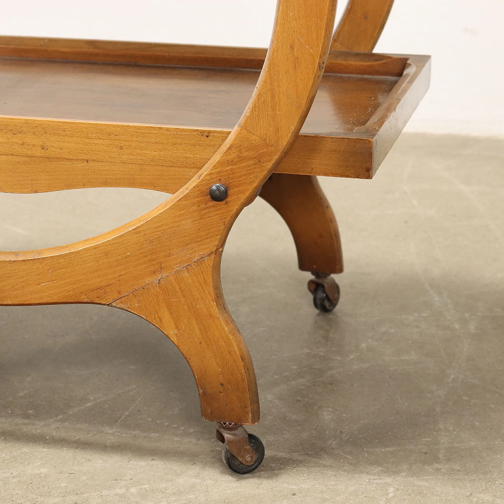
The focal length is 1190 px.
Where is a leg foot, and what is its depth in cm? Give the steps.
Pixel: (203, 337)
Edges: (168, 275), (250, 423)
Size in the image = √((250 - 168)² + (423 - 275)²) = 169 px
Physical size ≈ 12.1 cm
Distance = focal length · physical size / size in the image = 1190 · 12.1 / 169 = 85.2 cm
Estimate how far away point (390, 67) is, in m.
1.003
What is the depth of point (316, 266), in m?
1.124
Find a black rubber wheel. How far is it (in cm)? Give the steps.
Pixel: (238, 464)
Edges: (228, 466), (264, 446)
Size in the image = √((264 - 228)² + (466 - 446)²) = 41 px
Physical size ≈ 3.0 cm
Distance = focal length · physical size / size in the image = 1190 · 3.0 / 41 = 87.1 cm
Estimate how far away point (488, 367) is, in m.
1.028
